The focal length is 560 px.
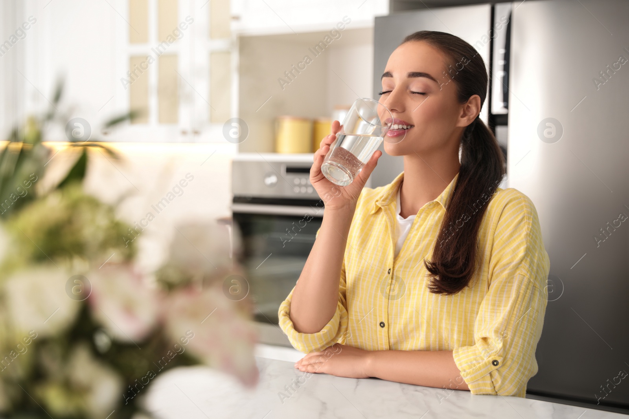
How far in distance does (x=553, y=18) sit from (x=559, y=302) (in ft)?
2.93

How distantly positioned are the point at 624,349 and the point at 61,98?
1.86 meters

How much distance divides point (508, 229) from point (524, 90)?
2.99 feet

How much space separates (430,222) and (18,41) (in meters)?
0.94

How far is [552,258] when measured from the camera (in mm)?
1782

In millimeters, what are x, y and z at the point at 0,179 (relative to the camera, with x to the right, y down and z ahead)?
(-144, -14, 257)

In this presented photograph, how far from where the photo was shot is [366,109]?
36.0 inches

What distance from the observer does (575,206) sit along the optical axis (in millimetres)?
1753

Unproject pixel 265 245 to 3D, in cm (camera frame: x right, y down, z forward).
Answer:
(-20, 15, 232)

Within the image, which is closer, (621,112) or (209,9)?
(621,112)

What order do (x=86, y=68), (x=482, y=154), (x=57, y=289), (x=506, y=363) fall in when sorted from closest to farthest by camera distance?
(x=57, y=289)
(x=86, y=68)
(x=506, y=363)
(x=482, y=154)

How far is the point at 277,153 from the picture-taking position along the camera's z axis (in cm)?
256

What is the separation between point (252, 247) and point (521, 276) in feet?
4.76

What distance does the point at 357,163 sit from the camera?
972 mm

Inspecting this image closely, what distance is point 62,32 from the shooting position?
0.36 metres

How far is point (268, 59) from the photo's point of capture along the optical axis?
8.25 feet

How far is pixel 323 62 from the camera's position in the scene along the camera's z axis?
8.87 ft

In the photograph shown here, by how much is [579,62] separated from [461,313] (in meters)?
1.08

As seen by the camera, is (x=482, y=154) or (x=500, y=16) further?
(x=500, y=16)

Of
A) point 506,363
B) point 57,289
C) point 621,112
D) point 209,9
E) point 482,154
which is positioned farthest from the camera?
point 209,9

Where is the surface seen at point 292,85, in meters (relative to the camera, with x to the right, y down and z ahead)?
(-0.10, -0.57, 2.59)

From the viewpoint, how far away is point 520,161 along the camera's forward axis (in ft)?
5.94

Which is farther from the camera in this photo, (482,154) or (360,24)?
(360,24)
